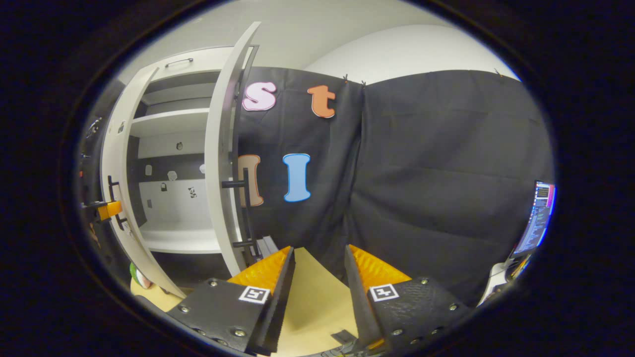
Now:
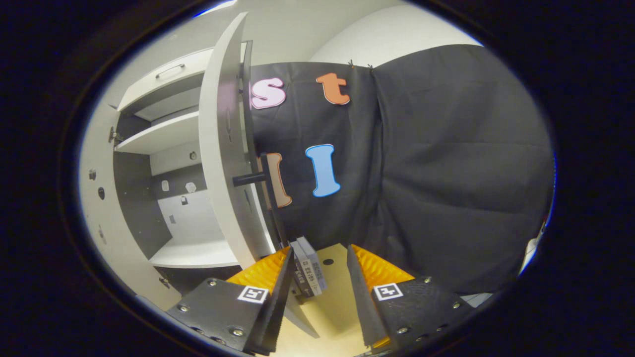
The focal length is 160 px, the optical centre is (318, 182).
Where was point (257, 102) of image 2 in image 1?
[248, 103]
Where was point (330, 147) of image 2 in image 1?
[307, 156]
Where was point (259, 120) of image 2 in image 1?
[246, 121]
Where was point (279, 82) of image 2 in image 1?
[272, 87]
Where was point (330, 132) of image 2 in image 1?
[309, 143]
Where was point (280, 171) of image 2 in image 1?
[257, 173]
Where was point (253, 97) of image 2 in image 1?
[245, 98]
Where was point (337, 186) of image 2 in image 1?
[307, 194]
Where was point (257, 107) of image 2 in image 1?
[247, 109]
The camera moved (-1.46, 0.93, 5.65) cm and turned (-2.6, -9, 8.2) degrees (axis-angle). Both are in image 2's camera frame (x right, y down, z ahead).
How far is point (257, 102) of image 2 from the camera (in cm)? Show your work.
Match in image 1: (248, 103)
Lens distortion: too large to triangulate
Depth by eye ≈ 71.4 cm
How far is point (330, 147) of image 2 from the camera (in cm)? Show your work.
Match in image 1: (307, 156)
Lens distortion: small
With the camera's turn undone = (307, 156) rotated by (2.6, 9, -8.2) degrees = (328, 149)
Parallax in x = 328 − 330 = -2 px, too small to triangulate
Depth by eye ≈ 89.8 cm
